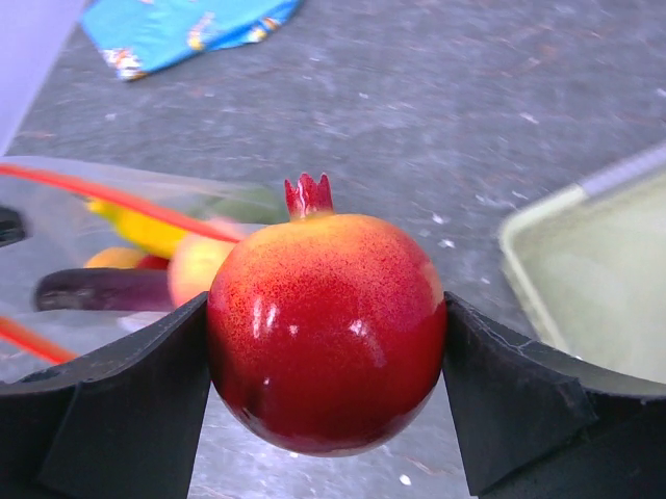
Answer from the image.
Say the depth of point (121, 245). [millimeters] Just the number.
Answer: 463
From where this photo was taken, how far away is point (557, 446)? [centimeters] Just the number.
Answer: 6.3
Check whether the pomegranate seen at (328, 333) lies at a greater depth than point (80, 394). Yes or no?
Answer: Yes
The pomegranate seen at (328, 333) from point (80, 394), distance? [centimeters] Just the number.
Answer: 5.7
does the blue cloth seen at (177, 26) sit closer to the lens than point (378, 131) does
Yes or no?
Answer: No
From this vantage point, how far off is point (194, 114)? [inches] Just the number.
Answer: 19.0
